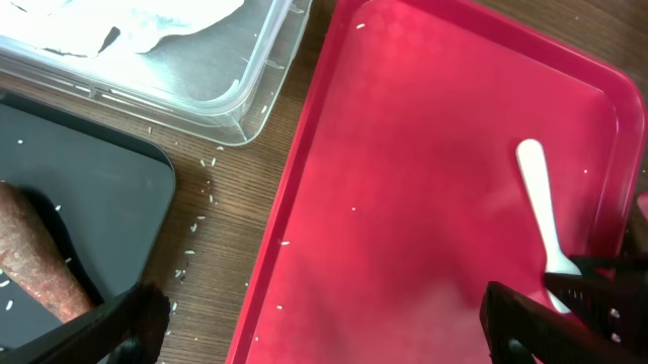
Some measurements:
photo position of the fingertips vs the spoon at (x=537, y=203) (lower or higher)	Lower.
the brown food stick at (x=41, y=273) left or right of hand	Left.
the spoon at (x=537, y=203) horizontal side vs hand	Right.
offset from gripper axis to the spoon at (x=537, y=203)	0.184 meters to the right and 0.068 meters down.
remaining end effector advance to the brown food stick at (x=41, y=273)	0.081 meters.
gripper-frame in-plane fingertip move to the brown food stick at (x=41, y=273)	0.171 meters to the left and 0.063 meters down.
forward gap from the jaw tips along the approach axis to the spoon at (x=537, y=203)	0.175 meters.
